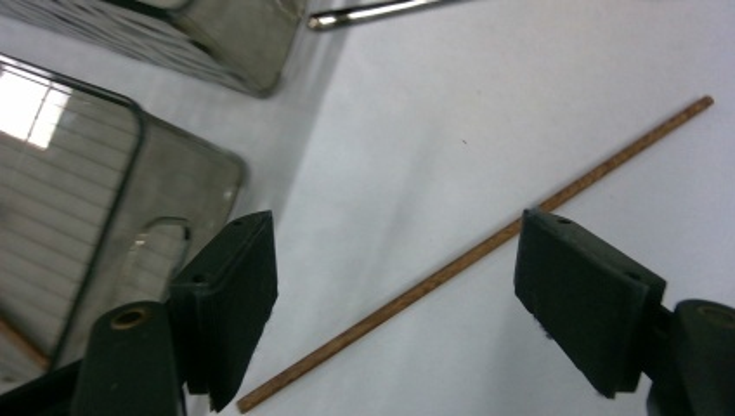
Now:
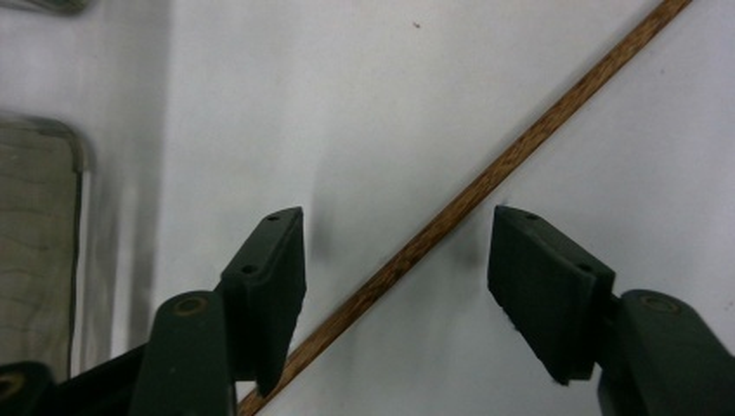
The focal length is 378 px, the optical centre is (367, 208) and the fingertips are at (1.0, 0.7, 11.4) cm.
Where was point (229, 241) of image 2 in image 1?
[319, 249]
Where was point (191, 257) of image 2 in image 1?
[293, 255]
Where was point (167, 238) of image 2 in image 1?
[280, 239]
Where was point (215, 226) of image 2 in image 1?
[313, 236]
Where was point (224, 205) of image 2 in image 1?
[323, 224]
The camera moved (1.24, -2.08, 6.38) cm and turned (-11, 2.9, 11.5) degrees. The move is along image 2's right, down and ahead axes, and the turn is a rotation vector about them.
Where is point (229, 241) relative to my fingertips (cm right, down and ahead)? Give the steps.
Match in image 1: (319, 249)
Lens distortion: small
With the camera's turn undone = (319, 249) rotated by (11, -2.9, -11.5) degrees = (302, 187)
Parallax in x = 302 - 229 = 73 px
Pixels from centre = 302 - 367 = -65 px
Depth = (focal length × move right - pixels from centre × move ahead) / parallax = (378 × 1.24 - (-65) × 6.38) / 73 = (468.72 - (-414.7)) / 73 = 883.42 / 73 = 12.1 cm
Right of the camera = (x - centre x) × depth / focal length = (229 - 367) × 12.1 / 378 = -4.4 cm
Down from the camera = (y - centre y) × depth / focal length = (241 - 208) × 12.1 / 378 = 1.1 cm
From the fingertips = (right, down, depth) - fingertips = (-4.4, 1.1, 12.1) - (1.0, 0.7, 11.4) = (-5.4, 0.4, 0.7) cm
Is that point where the fingertips would close? no
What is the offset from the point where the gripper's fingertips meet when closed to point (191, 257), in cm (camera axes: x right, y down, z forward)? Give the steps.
Match in image 1: (293, 255)
Lens distortion: small
With the camera's turn undone = (293, 255) rotated by (11, -2.9, -11.5) degrees = (277, 198)
Parallax in x = 277 - 191 = 86 px
Pixels from centre = 277 - 367 = -90 px
Depth = (focal length × move right - pixels from centre × move ahead) / parallax = (378 × 1.24 - (-90) × 6.38) / 86 = (468.72 - (-574.2)) / 86 = 1042.92 / 86 = 12.1 cm
Right of the camera = (x - centre x) × depth / focal length = (191 - 367) × 12.1 / 378 = -5.6 cm
Down from the camera = (y - centre y) × depth / focal length = (257 - 208) × 12.1 / 378 = 1.6 cm
From the fingertips = (right, down, depth) - fingertips = (-5.6, 1.6, 12.1) - (1.0, 0.7, 11.4) = (-6.6, 0.9, 0.7) cm
Is that point where the fingertips would close? no
